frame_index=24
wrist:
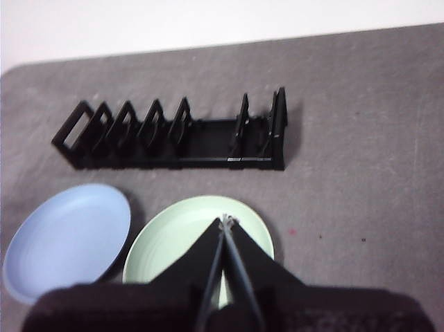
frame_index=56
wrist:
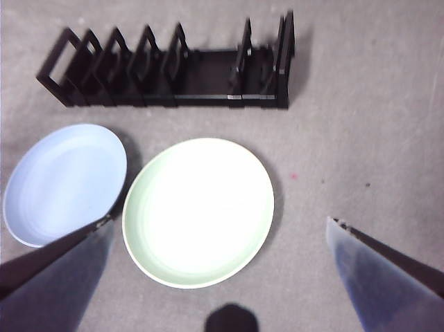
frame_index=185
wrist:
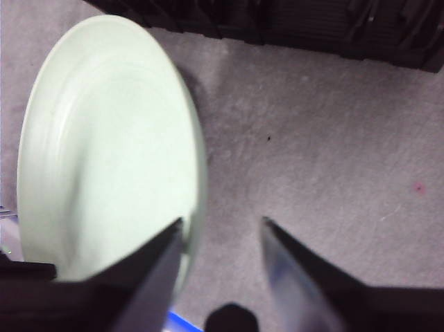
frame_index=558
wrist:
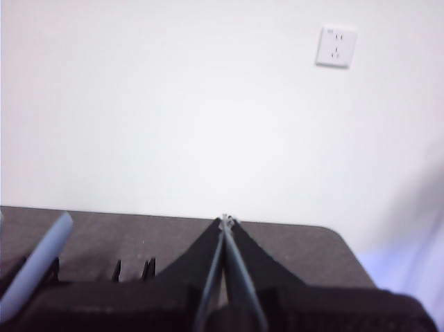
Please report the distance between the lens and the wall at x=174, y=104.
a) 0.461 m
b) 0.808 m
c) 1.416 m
b
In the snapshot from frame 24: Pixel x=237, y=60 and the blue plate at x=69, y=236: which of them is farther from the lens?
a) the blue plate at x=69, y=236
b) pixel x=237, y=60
b
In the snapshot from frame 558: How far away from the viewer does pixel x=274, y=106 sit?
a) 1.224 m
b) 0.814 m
b
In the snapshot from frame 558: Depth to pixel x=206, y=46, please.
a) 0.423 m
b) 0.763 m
b
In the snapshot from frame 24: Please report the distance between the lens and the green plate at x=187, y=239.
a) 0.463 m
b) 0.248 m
a
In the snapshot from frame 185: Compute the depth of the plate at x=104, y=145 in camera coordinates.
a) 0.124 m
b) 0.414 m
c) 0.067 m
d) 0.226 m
d
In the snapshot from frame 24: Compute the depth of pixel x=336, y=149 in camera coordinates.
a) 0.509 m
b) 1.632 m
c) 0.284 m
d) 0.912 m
a
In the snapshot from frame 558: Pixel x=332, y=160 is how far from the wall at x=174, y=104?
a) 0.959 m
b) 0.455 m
b
